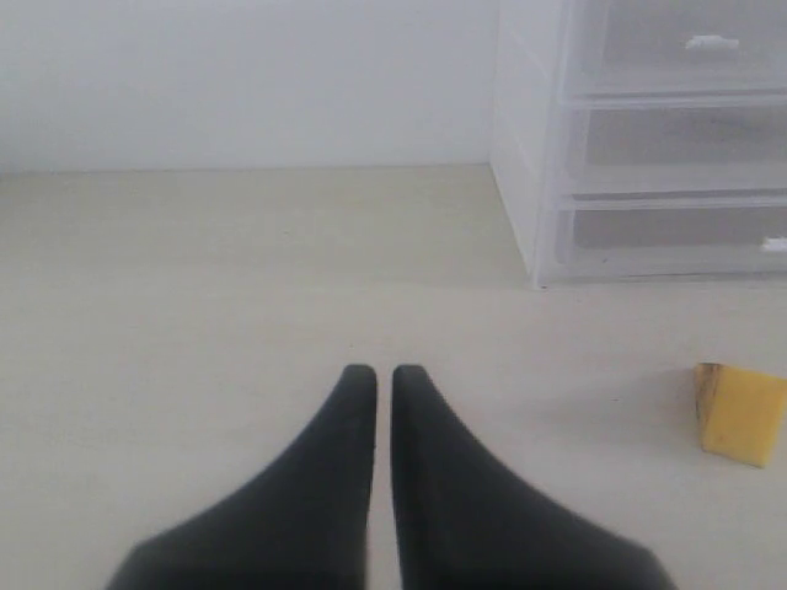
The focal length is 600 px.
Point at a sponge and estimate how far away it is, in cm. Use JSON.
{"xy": [738, 412], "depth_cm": 32.6}
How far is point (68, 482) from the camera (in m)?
0.336
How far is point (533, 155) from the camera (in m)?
0.466
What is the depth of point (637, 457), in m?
0.336
